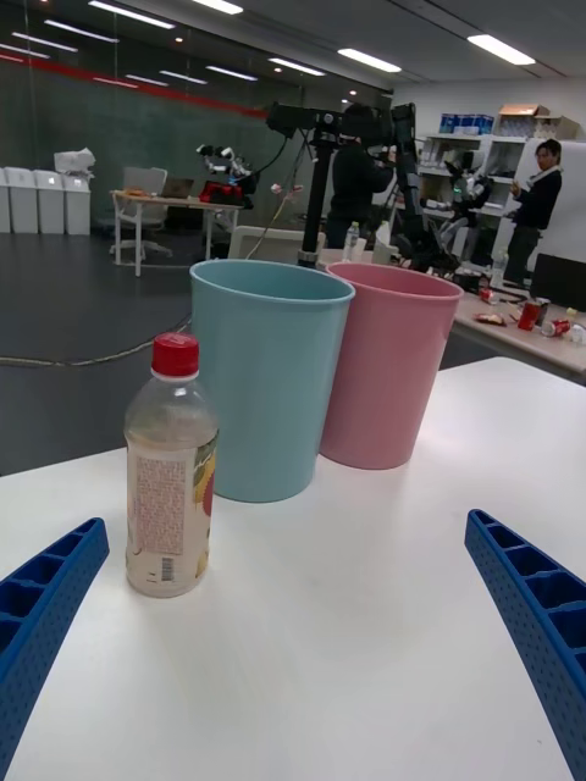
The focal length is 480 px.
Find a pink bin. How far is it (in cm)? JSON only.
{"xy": [386, 363], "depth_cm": 52.8}
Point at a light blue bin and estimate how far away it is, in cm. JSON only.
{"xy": [270, 372], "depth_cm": 43.7}
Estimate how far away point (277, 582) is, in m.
0.41
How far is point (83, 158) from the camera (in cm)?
576.5
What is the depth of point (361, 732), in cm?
29.6
